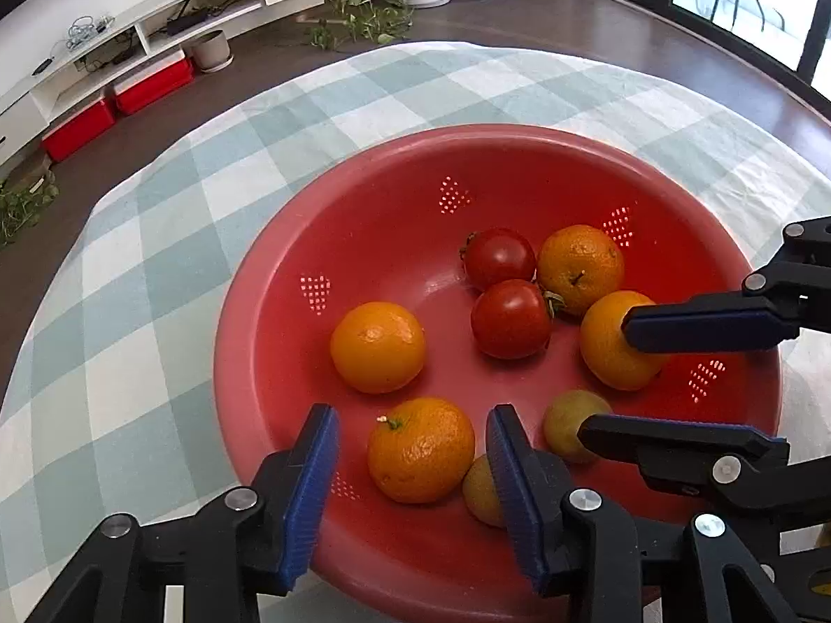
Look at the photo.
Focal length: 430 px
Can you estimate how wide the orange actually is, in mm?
approximately 36mm

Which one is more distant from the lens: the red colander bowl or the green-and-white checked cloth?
the green-and-white checked cloth

